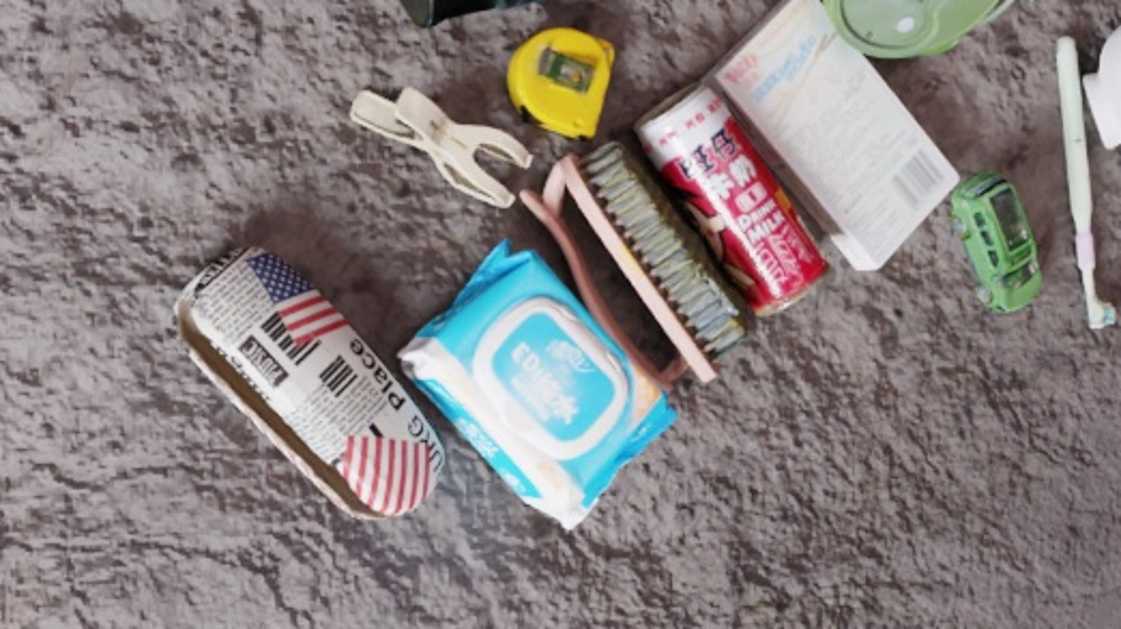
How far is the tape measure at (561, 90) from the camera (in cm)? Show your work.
Opposite edges: (573, 28), (546, 129)
True span across the view ~ 5.9 cm
Span in the image = sqrt((573 - 546)**2 + (129 - 28)**2) = 105 px
Focal length ~ 1970 px
Distance = focal length * true span / span in the image = 1970 * 5.9 / 105 = 110.7 cm
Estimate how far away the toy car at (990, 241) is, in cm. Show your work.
Opposite edges: (972, 174), (1026, 306)
True span across the view ~ 8.8 cm
Span in the image = sqrt((1026 - 972)**2 + (306 - 174)**2) = 143 px
Distance = focal length * true span / span in the image = 1970 * 8.8 / 143 = 121.2 cm
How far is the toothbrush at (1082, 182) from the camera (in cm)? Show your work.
Opposite edges: (1060, 37), (1102, 329)
True span across the view ~ 19.1 cm
Span in the image = sqrt((1102 - 1060)**2 + (329 - 37)**2) = 295 px
Distance = focal length * true span / span in the image = 1970 * 19.1 / 295 = 127.5 cm
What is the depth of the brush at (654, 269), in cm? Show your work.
Opposite edges: (560, 156), (712, 381)
True span across the view ~ 15.1 cm
Span in the image = sqrt((712 - 560)**2 + (381 - 156)**2) = 272 px
Distance = focal length * true span / span in the image = 1970 * 15.1 / 272 = 109.4 cm
